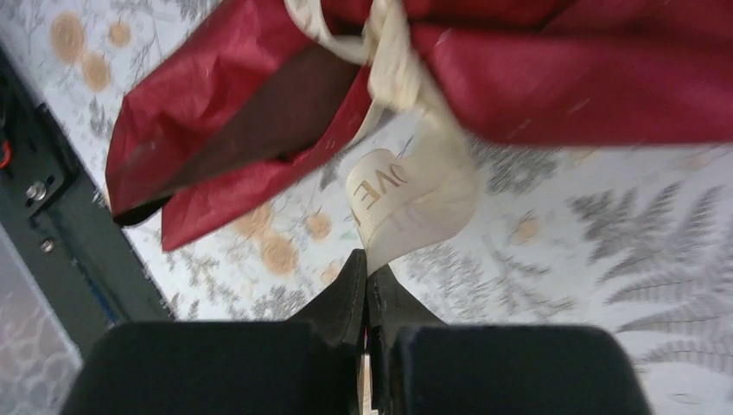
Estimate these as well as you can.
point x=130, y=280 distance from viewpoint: 31.8 cm
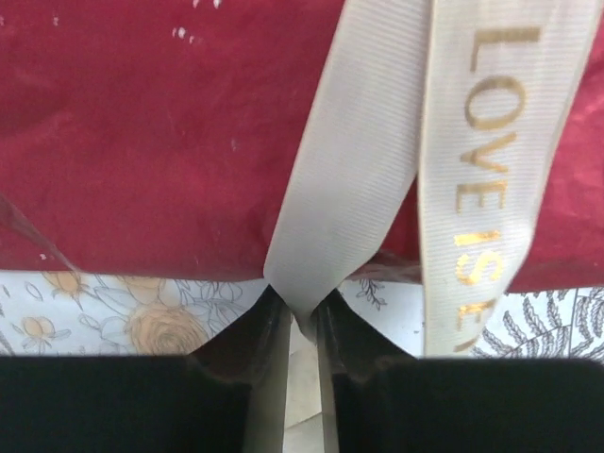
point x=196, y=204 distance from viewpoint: 10.4 cm
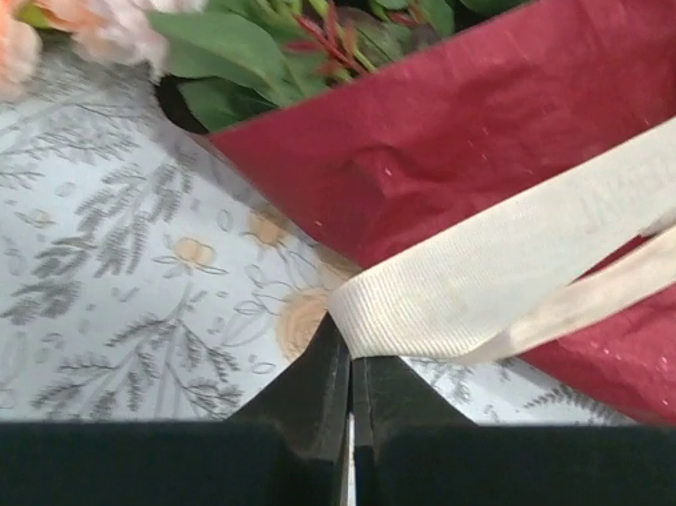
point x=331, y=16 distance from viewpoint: 22.3 cm
